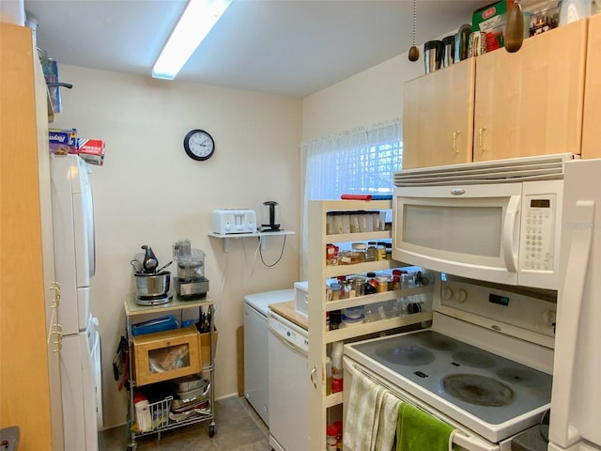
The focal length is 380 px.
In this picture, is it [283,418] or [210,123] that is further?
[210,123]

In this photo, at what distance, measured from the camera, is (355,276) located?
6.14 ft

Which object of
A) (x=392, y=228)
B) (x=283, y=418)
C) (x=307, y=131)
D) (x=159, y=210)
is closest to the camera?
(x=392, y=228)

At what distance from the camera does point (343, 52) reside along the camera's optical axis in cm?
233

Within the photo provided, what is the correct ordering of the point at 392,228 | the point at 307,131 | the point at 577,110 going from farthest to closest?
the point at 307,131 → the point at 392,228 → the point at 577,110

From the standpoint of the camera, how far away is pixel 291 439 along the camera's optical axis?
2.27 m

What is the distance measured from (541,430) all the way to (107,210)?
2.73m

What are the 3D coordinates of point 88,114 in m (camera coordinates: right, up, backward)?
(-1.47, 0.77, -2.63)

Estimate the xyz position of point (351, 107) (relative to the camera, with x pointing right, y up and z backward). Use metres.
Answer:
(0.38, 0.88, -2.83)

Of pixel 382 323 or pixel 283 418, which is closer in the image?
pixel 382 323

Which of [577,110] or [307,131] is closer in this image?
[577,110]

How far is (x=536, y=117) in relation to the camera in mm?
1274

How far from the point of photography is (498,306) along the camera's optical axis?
1.66 m

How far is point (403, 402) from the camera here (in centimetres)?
139

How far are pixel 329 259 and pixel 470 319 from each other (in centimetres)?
73

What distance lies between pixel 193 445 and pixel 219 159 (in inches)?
83.3

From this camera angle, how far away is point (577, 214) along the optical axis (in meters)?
0.85

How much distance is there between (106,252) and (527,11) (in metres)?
2.77

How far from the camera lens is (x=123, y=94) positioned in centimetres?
273

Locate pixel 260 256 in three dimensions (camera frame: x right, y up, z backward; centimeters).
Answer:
(-35, -28, -332)

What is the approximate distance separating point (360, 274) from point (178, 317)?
1.65 metres

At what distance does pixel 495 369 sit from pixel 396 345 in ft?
1.37

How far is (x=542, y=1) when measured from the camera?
4.38ft
